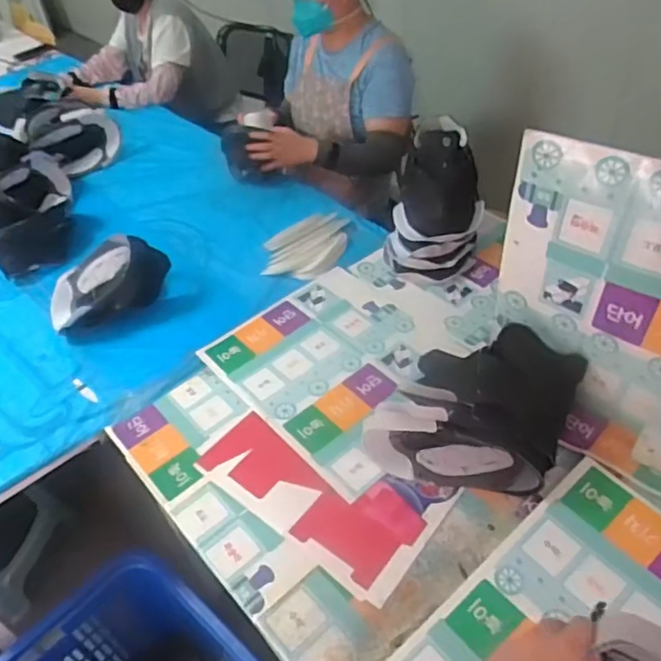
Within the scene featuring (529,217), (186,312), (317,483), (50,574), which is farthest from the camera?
(50,574)

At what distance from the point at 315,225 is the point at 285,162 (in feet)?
0.761

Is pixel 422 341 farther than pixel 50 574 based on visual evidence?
No

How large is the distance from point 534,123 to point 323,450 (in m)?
1.541

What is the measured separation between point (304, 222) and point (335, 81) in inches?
20.13

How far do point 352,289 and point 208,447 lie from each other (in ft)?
1.598

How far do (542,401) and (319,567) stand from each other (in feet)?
1.388

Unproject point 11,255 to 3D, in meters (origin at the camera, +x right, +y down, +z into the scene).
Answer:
(-0.781, -0.183, 1.509)

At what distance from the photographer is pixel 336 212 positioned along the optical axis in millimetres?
1580

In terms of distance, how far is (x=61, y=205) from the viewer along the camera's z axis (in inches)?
65.12

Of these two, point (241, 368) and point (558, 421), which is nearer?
point (558, 421)

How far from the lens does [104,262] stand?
140.4cm

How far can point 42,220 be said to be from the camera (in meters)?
1.569

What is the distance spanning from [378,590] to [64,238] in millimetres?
1175

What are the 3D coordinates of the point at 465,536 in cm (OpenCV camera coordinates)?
(20.8, 31.7, 94.7)

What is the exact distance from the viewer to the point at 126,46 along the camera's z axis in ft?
7.886

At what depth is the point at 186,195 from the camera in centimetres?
172.3

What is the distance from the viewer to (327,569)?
920mm

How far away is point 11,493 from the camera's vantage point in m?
1.105

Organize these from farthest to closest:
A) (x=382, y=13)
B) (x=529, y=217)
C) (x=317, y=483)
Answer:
(x=382, y=13)
(x=317, y=483)
(x=529, y=217)

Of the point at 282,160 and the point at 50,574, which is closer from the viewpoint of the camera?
the point at 282,160

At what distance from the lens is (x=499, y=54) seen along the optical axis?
205.8 cm

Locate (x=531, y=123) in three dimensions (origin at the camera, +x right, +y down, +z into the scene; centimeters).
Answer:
(68.2, -70.3, 208.8)
